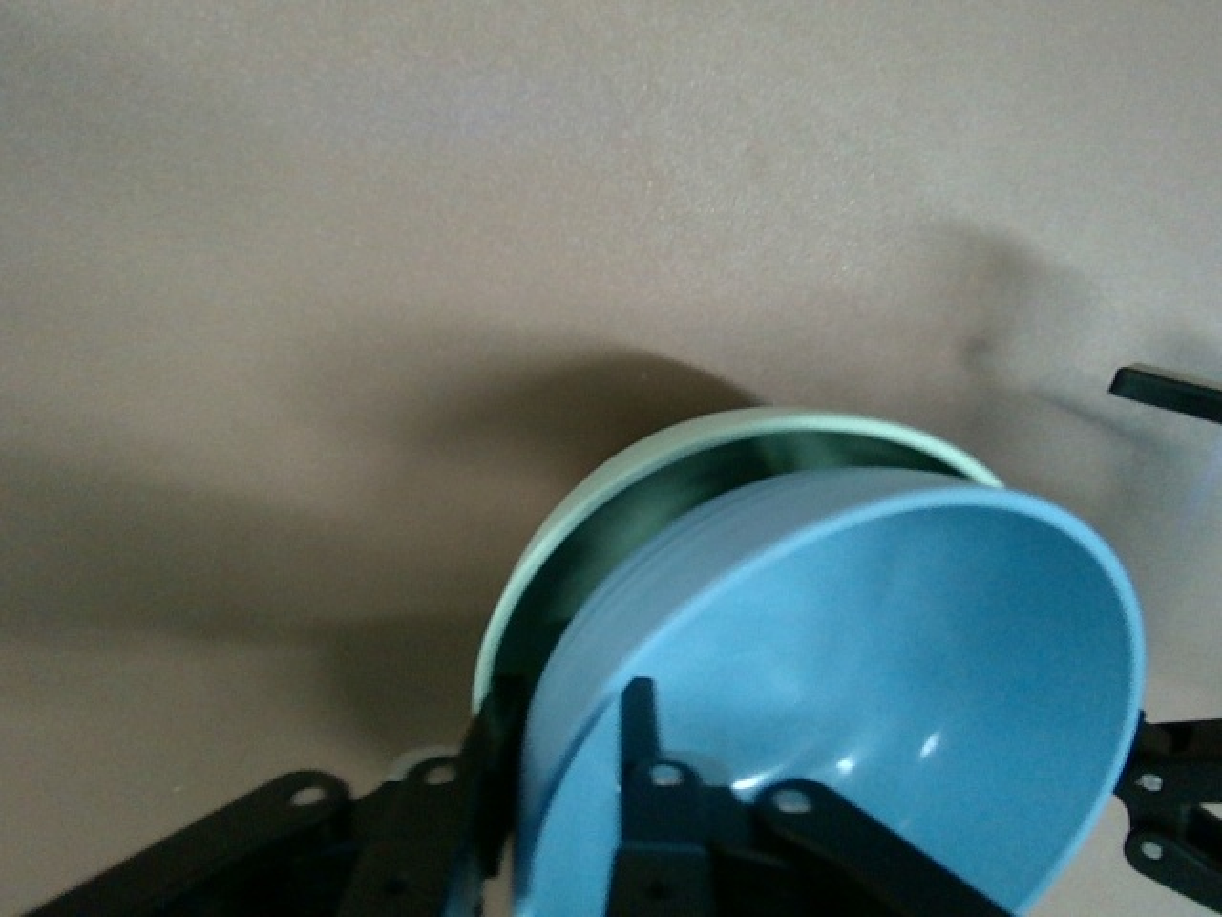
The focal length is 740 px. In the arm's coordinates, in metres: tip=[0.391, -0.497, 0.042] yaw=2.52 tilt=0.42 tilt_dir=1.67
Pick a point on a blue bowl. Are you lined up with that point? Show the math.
Blue bowl: pixel (913, 640)
Where the gripper would land: (568, 739)
Error right in the image ≈ 0.094 m
Error up in the image ≈ 0.003 m
Image right, in the arm's axes = (cos(yaw), sin(yaw)) = (cos(2.52), sin(2.52)) = (-0.813, 0.582)
Image up, in the arm's axes = (-sin(yaw), cos(yaw)) = (-0.582, -0.813)
Move = error right · image right + error up · image up = 0.094 · (-0.813, 0.582) + 0.003 · (-0.582, -0.813) = (-0.078, 0.052) m
New position = tip + move = (0.391, -0.497) + (-0.078, 0.052) = (0.313, -0.445) m
Distance to move = √((-0.078)² + 0.052²) = 0.094 m
Lined up (within 0.02 m)? 0.094 ≥ 0.02, so no
